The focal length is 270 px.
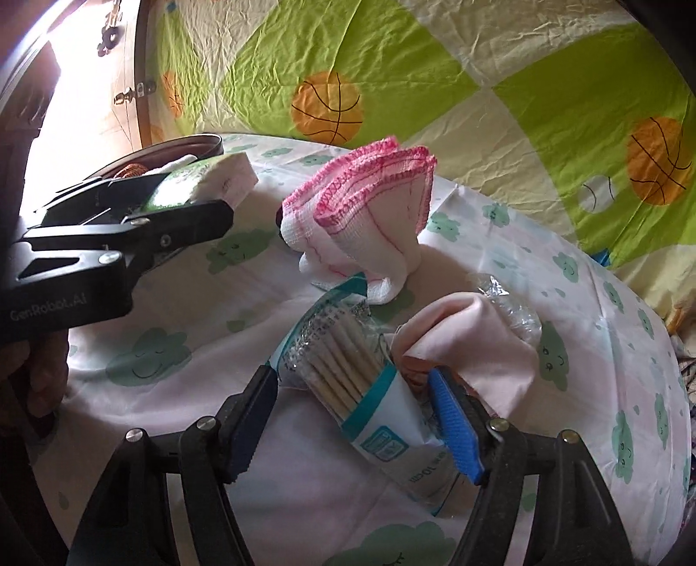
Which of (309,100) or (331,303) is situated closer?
(331,303)

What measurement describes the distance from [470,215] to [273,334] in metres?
0.274

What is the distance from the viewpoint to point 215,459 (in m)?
0.059

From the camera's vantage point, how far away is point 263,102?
0.408 meters

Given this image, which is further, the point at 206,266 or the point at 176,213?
the point at 206,266

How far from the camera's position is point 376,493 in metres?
0.100

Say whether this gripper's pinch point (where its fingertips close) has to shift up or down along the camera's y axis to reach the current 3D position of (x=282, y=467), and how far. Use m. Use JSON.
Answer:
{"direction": "down", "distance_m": 0.042}

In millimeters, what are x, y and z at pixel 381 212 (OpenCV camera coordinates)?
(16, -47, 138)

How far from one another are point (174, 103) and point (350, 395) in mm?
905

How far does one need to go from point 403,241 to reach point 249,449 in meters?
0.137

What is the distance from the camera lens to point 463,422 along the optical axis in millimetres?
74

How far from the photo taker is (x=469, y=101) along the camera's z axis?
10.53 inches

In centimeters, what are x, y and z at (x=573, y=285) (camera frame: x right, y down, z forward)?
(25.6, -1.6, 23.0)

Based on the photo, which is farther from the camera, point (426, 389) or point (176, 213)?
point (426, 389)

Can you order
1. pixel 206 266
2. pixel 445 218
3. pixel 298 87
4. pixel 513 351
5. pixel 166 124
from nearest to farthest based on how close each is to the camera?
pixel 513 351, pixel 206 266, pixel 445 218, pixel 298 87, pixel 166 124

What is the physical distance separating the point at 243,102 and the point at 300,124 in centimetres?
16.7

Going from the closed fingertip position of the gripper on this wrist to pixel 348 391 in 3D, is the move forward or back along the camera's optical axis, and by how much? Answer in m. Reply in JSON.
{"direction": "back", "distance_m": 0.032}

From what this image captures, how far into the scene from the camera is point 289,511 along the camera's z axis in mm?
90

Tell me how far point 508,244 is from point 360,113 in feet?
0.999

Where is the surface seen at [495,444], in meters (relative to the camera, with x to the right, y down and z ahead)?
(0.043, 0.043, 0.062)

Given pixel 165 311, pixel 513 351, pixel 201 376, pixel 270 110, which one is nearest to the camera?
pixel 513 351

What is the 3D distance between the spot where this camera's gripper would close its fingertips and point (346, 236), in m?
0.068

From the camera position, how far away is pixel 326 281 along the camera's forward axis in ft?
0.593

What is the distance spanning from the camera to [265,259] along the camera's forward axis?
0.205m

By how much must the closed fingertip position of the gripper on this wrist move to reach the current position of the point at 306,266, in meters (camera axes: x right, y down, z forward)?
(-0.031, -0.059, 0.050)

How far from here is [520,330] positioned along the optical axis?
11.1 cm

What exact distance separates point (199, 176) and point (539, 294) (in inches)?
11.06
